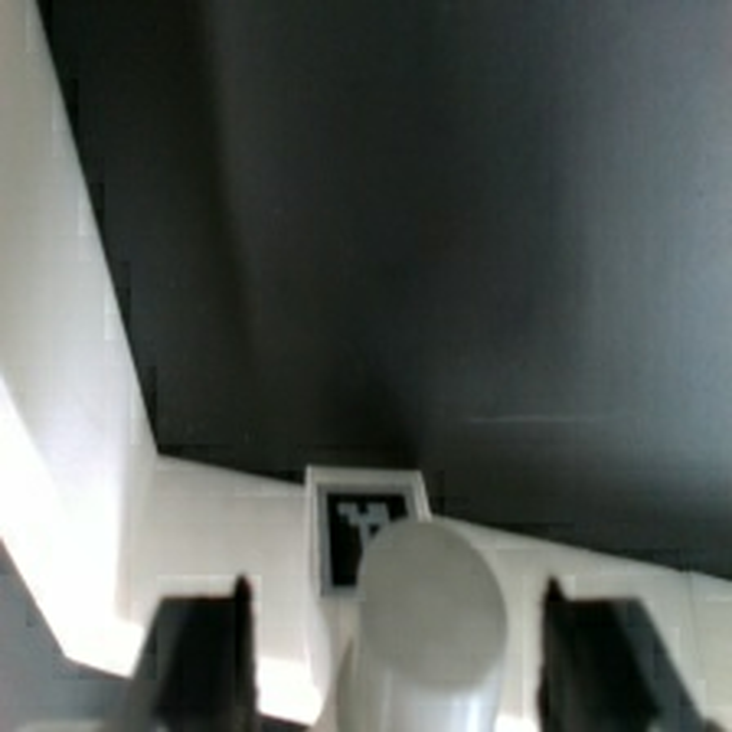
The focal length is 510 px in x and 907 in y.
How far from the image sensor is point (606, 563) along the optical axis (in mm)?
143

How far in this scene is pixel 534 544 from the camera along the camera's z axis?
0.474 feet

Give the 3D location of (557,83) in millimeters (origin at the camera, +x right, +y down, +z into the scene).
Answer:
(31, -26, 87)

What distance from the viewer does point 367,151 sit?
97 mm

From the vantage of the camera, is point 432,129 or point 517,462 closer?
point 432,129

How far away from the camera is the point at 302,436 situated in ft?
0.46

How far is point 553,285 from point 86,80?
3.71 inches

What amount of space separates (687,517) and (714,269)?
0.05 meters

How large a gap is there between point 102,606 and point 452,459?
0.298 feet

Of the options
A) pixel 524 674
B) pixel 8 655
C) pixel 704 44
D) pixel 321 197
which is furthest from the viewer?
pixel 8 655

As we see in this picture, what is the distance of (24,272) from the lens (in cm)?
9.3

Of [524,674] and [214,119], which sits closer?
[214,119]

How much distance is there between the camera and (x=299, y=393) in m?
0.13

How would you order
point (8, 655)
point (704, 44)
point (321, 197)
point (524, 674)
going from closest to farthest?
point (704, 44) → point (321, 197) → point (524, 674) → point (8, 655)

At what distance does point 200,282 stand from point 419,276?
0.165ft

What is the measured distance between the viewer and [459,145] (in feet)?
0.31

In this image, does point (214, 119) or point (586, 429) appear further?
point (586, 429)

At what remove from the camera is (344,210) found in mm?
104

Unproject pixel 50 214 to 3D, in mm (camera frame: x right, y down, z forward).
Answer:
(-61, -16, 99)

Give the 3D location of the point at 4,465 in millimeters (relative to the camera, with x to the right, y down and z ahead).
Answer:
(-72, 12, 101)

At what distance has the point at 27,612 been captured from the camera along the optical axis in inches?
8.52

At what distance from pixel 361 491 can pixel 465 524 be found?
36 mm

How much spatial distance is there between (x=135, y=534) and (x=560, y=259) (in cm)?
11.5
